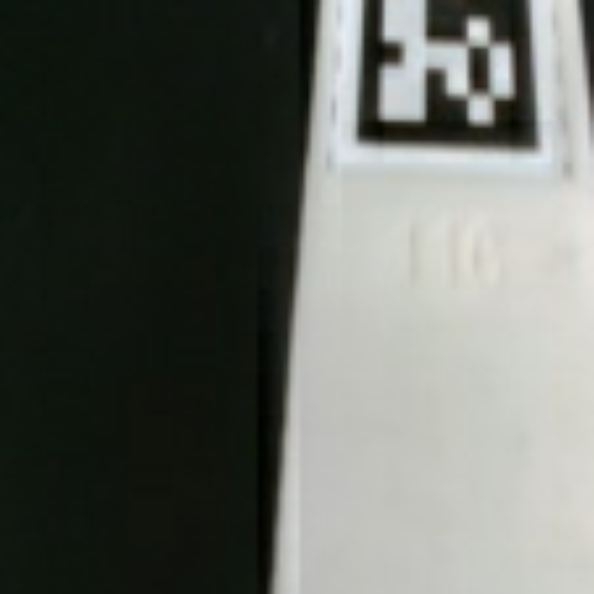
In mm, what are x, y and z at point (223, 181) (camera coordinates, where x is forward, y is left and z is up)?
(210, 18, 16)

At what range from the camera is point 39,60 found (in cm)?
22.6

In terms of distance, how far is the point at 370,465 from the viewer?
0.076 meters

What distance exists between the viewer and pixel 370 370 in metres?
0.079

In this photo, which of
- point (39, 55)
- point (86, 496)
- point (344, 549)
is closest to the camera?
point (344, 549)

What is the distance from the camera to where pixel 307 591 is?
0.072 metres

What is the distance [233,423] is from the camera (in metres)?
0.188

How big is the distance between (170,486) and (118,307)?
0.029 meters

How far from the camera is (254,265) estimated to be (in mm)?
202

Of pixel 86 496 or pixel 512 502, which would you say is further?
pixel 86 496

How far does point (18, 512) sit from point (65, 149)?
0.182 feet

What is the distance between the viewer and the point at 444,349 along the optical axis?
7.9 cm

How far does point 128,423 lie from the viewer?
188mm

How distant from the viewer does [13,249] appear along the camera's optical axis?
0.205 metres

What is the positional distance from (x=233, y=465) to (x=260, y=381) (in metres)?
0.014

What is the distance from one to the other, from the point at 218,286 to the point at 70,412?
36mm

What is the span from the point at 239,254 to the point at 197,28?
45 mm

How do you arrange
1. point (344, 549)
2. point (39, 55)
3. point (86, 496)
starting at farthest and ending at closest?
point (39, 55), point (86, 496), point (344, 549)

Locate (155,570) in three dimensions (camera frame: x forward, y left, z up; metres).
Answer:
(0.177, 0.029, -0.032)

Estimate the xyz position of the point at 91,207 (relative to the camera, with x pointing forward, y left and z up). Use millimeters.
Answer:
(208, 49, 12)

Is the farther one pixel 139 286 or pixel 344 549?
pixel 139 286
